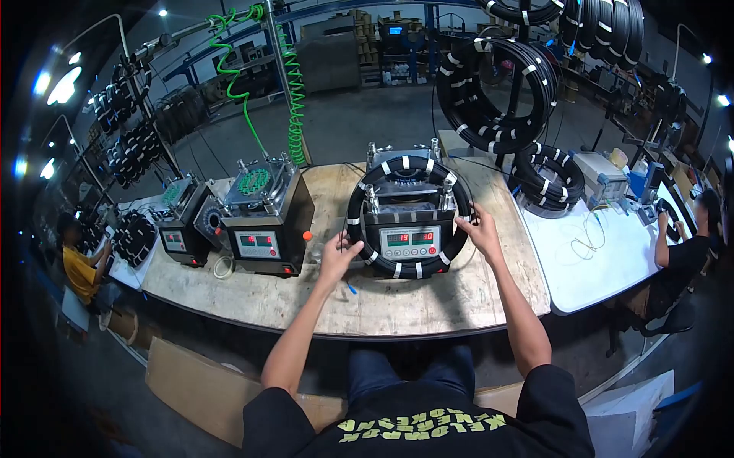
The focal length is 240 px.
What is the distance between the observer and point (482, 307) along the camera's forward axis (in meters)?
0.589

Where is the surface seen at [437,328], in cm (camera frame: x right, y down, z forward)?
(14.7, 31.2, 57.0)

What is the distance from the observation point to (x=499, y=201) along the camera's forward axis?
0.834m

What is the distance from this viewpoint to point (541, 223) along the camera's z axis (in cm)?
78.6

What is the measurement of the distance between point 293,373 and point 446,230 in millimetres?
477

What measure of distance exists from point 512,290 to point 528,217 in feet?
1.788

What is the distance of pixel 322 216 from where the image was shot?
0.872 metres

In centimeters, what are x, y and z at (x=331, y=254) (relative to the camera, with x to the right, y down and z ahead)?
(-11.4, 9.2, 51.2)

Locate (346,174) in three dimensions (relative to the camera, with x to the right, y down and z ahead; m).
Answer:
(-0.160, -0.174, 1.020)

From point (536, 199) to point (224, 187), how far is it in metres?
1.326

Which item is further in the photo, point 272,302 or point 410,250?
point 272,302

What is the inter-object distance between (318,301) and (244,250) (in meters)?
0.346

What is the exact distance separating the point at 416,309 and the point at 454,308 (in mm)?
107

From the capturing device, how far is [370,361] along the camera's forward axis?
2.050 ft

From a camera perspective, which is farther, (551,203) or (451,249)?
(551,203)

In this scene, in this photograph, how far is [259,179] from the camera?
0.612 meters

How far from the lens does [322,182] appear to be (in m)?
0.998

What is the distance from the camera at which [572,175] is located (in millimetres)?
762

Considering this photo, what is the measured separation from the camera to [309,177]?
40.50 inches

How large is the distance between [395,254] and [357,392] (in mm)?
411

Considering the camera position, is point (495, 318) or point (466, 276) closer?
point (495, 318)
